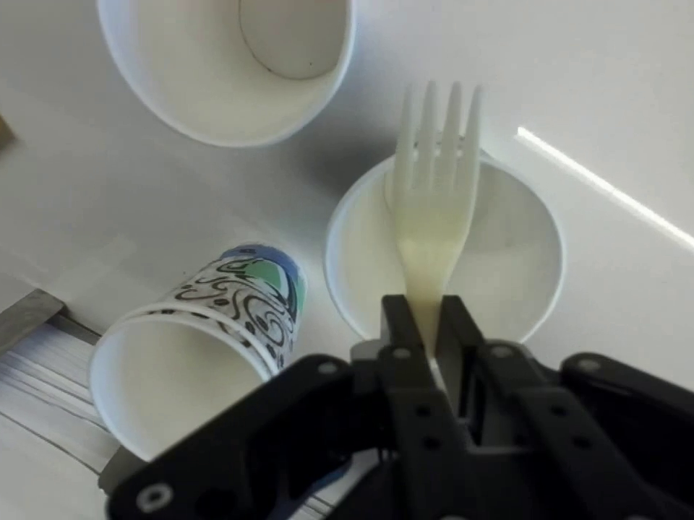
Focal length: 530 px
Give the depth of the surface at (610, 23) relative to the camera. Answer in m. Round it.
It's 0.26 m away.
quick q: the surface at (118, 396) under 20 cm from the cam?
no
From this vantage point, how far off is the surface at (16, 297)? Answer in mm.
Looks like 379 mm.
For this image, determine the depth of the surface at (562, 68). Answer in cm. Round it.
Roughly 27 cm.
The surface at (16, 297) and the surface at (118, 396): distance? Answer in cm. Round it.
Approximately 19 cm.
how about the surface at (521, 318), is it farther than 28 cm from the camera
no
